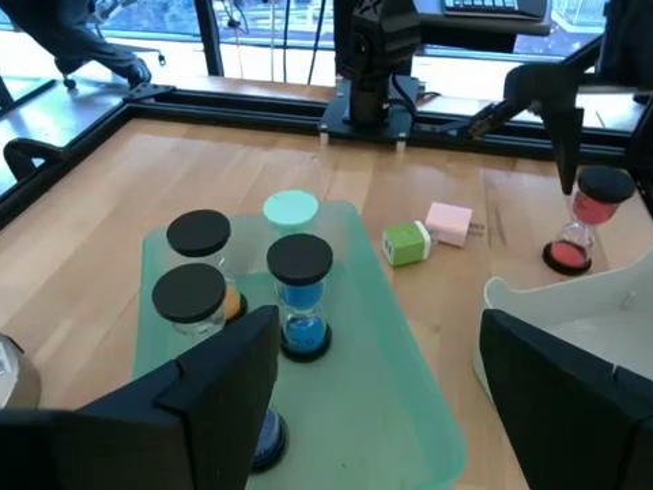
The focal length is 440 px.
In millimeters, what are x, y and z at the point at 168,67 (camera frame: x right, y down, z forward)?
(-1014, -1138, 2845)

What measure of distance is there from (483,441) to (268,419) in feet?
0.50

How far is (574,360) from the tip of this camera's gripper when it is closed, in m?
0.05

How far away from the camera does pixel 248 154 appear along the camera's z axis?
0.61 metres

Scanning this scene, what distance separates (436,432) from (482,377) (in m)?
0.09

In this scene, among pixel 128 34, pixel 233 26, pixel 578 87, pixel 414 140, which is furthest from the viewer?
pixel 128 34

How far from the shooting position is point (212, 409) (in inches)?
2.59

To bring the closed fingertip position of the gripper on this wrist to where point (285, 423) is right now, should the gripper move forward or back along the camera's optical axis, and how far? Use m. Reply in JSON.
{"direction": "forward", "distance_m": 0.209}

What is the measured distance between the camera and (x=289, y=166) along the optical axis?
0.58 m

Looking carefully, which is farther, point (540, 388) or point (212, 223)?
point (212, 223)

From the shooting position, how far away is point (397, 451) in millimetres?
305

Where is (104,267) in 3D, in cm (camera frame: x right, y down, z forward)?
(-22.3, 2.3, 44.6)

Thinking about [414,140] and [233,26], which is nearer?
[414,140]

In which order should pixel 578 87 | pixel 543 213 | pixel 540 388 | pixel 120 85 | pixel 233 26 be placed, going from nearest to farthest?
pixel 540 388 → pixel 578 87 → pixel 543 213 → pixel 233 26 → pixel 120 85

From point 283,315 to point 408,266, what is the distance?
14.8cm

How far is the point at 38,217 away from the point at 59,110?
101.17 inches

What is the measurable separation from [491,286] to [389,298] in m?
0.07

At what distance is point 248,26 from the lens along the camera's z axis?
2450mm

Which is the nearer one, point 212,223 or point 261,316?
point 261,316

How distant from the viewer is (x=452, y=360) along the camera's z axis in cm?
36.0

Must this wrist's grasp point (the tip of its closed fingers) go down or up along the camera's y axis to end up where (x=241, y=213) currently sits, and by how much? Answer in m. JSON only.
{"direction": "up", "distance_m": 0.057}

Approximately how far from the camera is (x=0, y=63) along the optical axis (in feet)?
10.04

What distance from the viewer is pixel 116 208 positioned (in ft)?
1.70

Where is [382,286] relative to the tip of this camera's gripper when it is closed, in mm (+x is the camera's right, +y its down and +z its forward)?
(32, 12, 237)

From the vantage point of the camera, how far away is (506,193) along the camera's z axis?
0.53 meters

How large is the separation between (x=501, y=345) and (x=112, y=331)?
0.37 meters

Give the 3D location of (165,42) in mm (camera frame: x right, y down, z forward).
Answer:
(-1159, -1455, 3196)
